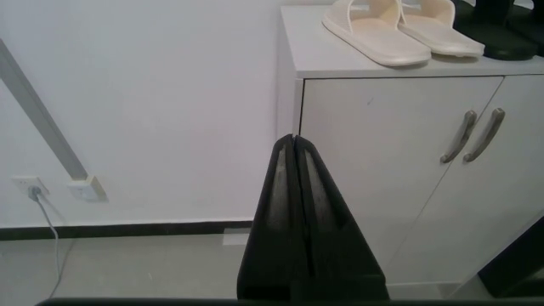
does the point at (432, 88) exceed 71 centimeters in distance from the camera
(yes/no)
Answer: No.
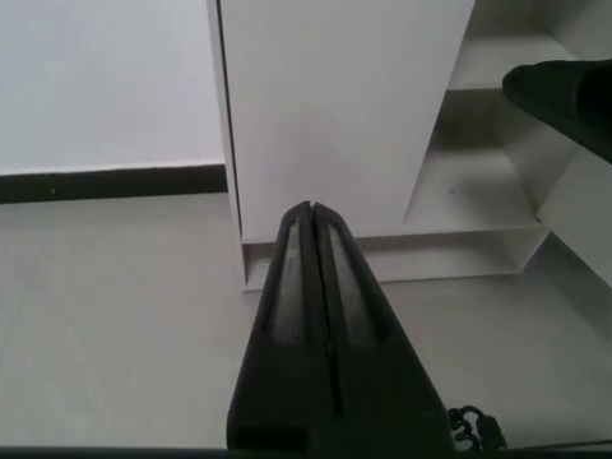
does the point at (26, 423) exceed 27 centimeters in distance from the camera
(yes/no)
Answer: Yes.
